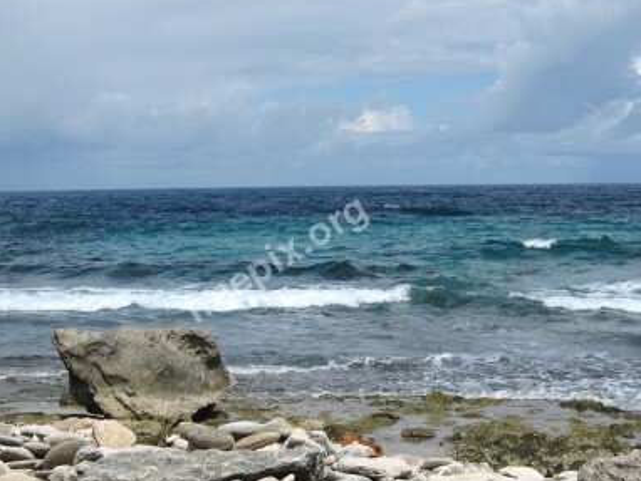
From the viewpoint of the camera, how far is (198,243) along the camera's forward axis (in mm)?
42031

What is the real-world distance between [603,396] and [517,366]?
2.22 m

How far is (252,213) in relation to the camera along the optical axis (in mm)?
64769

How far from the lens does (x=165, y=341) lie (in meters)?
13.4

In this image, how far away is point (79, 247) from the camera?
134ft

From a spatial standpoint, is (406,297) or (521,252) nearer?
(406,297)

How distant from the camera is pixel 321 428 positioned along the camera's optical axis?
12.0 metres

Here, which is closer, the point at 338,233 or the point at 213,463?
the point at 213,463

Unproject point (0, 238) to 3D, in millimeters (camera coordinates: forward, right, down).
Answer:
(45353, -12519, -53)

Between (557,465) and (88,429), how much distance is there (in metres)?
4.40

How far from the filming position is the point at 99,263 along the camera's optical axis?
3353cm

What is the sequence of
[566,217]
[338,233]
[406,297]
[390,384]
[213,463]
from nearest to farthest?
[213,463] → [390,384] → [406,297] → [338,233] → [566,217]

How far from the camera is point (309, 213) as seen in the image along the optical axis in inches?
2562

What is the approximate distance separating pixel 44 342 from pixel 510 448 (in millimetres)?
9601

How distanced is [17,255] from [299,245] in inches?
372

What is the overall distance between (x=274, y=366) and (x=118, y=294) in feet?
37.9

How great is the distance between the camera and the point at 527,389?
14499mm

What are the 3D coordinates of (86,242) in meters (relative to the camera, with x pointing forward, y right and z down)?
(43.19, -8.73, 0.07)

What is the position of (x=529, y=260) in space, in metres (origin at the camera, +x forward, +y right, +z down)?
(32.61, 5.89, 0.58)

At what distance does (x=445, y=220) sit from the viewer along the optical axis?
52333mm

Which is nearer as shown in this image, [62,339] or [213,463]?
[213,463]

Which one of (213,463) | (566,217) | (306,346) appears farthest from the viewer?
(566,217)

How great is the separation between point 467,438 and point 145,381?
12.6 feet
